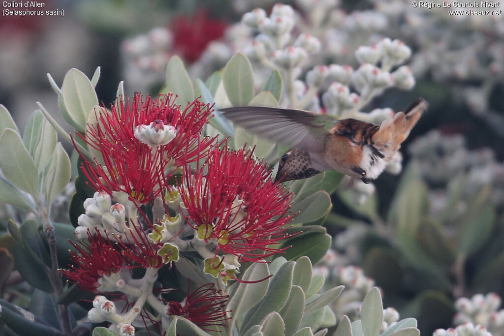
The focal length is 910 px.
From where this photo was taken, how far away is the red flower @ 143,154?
14.4 inches

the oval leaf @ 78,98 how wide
0.6 inches

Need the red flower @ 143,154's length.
2.3 inches

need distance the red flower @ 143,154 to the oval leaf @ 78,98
1.8 inches

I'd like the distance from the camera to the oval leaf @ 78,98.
15.3 inches

